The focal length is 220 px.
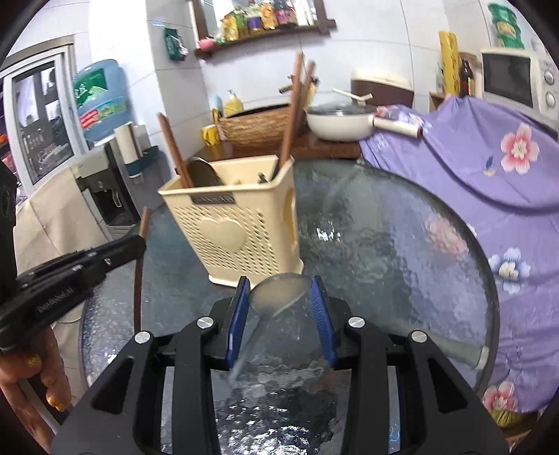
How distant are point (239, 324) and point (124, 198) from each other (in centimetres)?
100.1

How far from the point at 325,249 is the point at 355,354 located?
27.2 cm

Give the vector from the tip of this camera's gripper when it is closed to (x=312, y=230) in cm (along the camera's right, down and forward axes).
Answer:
(5.7, -2.8, 24.1)

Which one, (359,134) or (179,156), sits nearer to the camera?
(179,156)

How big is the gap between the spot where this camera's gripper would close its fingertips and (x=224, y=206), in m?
0.104

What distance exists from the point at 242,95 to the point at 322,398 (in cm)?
132.3

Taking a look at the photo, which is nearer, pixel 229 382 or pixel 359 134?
pixel 229 382

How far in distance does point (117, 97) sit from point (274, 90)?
32.88 inches

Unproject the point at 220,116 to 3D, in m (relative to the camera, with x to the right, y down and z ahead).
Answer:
(-0.342, -0.641, 1.106)

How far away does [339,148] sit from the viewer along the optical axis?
71.7cm

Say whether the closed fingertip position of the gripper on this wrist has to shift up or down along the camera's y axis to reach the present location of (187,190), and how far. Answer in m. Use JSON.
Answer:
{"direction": "up", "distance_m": 0.072}

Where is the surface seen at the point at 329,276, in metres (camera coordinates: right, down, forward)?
(0.070, 0.069, 0.286)

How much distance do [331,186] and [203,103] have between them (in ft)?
3.382

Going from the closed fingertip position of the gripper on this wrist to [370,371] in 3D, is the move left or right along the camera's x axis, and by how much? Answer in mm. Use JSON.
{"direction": "right", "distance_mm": 25}

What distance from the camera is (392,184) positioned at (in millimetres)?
452

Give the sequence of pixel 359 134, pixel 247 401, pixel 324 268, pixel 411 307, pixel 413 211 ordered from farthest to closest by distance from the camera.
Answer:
pixel 359 134
pixel 413 211
pixel 324 268
pixel 411 307
pixel 247 401

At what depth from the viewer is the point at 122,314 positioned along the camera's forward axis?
0.892ft

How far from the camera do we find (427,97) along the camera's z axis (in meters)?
0.828

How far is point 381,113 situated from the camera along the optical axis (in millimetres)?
657

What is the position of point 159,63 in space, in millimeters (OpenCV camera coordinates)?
(-560, -761, 673)

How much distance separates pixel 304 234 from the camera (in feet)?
1.204

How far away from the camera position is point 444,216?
1.076 feet

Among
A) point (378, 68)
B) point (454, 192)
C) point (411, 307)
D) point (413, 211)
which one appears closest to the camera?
point (411, 307)

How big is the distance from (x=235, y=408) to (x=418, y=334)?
20.2 cm

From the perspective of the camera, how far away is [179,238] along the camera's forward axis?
0.423 meters

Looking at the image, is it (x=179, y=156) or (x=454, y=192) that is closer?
(x=179, y=156)

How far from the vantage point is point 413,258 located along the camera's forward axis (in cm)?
27.6
